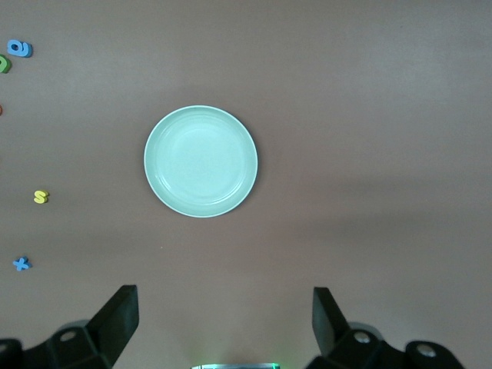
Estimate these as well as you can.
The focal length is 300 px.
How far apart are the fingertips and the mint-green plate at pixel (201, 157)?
399 mm

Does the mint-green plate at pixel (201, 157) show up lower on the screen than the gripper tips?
no

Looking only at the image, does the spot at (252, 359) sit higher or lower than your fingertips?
lower

